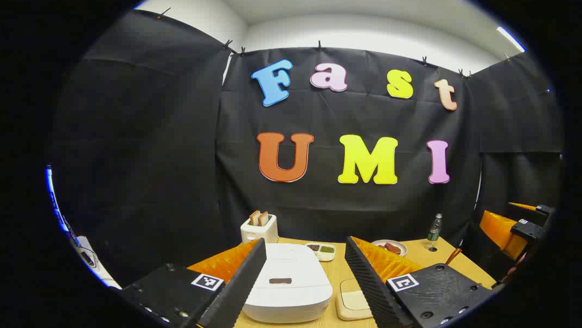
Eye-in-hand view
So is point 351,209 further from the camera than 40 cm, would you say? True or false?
True
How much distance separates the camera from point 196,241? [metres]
About 0.745 m
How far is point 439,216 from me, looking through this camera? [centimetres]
About 52.0 cm
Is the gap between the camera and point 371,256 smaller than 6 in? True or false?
True
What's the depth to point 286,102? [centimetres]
About 92.1 cm
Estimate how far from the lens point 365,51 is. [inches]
About 31.2 in
